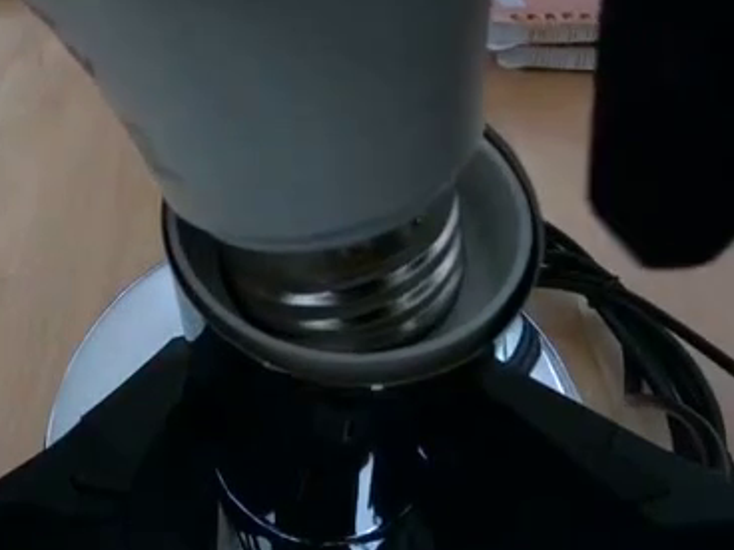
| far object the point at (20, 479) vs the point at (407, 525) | The point at (407, 525). |
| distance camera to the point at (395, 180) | 6.3 centimetres. |
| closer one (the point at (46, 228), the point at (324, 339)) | The point at (324, 339). |
